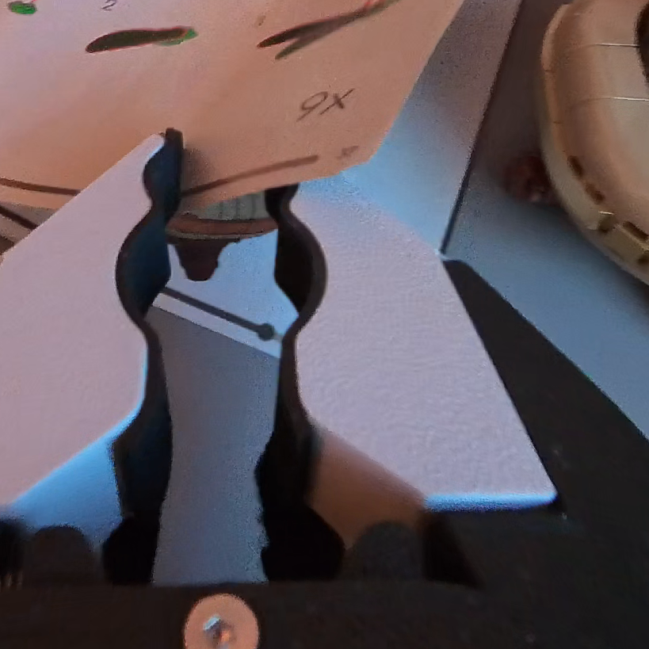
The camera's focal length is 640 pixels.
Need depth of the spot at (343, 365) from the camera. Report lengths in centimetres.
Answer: 8.2 cm
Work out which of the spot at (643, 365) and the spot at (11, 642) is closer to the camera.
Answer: the spot at (11, 642)
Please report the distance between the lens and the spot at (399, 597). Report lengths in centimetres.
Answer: 6.0 cm
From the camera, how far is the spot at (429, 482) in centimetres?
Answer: 7.3 cm
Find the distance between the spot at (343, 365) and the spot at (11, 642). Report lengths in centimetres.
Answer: 4.4 cm
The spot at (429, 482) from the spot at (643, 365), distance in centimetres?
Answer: 13.0 cm
